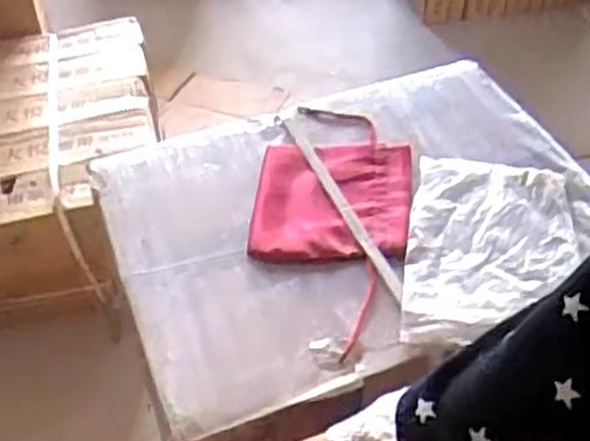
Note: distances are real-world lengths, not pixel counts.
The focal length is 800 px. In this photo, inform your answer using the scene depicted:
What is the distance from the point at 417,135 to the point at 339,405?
0.356 meters

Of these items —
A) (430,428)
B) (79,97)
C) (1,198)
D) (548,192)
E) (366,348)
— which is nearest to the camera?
(430,428)

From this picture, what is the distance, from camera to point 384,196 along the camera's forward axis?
796 millimetres

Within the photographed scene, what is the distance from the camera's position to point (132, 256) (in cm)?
75.8

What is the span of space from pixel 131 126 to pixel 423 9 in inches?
47.19

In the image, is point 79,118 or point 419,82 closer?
point 419,82

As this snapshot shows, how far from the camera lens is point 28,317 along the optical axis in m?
1.780

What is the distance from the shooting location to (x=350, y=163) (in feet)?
2.735

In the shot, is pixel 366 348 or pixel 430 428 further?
pixel 366 348

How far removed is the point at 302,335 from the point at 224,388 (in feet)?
0.262

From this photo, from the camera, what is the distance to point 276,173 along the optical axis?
2.692 feet

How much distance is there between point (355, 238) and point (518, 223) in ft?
0.506

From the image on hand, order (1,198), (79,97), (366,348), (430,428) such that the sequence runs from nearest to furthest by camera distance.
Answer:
(430,428), (366,348), (1,198), (79,97)

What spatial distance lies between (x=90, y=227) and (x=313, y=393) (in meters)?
1.067

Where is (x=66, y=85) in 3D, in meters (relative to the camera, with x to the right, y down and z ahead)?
(-0.533, -0.317, 1.895)

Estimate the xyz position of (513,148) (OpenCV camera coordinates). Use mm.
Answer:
(231, -76, 834)

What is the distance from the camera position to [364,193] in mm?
799

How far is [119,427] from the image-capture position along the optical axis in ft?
5.187

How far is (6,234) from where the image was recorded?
63.18 inches

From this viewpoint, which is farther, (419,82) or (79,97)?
(79,97)

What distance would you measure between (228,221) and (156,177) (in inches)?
4.16

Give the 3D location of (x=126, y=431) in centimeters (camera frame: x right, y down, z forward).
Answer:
(-32.7, 41.0, 158.6)

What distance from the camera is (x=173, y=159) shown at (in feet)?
2.842
